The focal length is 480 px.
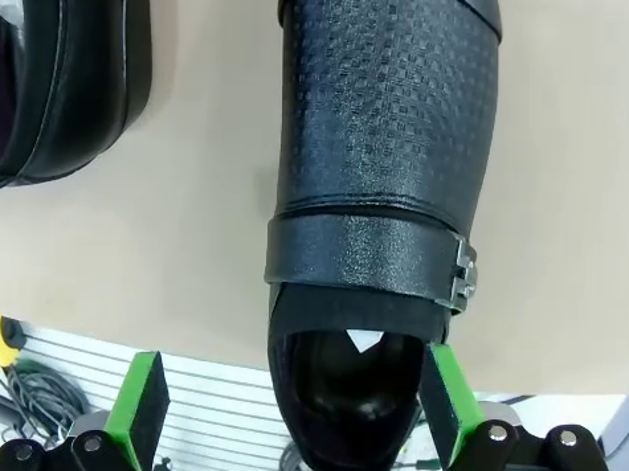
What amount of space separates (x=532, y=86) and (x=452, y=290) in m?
0.104

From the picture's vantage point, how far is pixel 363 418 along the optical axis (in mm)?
173

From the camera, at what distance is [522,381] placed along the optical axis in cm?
28.3

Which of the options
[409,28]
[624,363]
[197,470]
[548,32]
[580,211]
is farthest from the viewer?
[197,470]

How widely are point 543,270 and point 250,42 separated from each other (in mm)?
186

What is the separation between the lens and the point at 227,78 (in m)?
0.207

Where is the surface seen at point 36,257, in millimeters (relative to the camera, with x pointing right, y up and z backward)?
(-187, -16, -287)

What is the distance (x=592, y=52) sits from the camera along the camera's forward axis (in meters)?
0.175

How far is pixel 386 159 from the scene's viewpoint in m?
0.148

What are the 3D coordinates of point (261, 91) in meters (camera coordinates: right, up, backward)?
(-0.023, 0.064, -0.209)

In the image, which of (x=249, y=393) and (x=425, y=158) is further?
(x=249, y=393)

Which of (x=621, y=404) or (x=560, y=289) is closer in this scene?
(x=560, y=289)

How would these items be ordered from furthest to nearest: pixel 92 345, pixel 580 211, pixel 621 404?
pixel 92 345, pixel 621 404, pixel 580 211

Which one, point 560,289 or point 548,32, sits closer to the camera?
point 548,32

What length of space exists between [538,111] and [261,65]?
125 mm

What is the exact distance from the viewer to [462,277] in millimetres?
156

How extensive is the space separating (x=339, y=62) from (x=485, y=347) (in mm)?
197

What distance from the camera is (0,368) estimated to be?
56.8 centimetres

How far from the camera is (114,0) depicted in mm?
155

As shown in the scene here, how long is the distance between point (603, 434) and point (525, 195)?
0.440m

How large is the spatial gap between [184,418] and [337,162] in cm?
54.2

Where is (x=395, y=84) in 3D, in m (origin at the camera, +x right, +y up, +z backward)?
(0.026, 0.048, -0.146)

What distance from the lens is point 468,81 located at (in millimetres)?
154
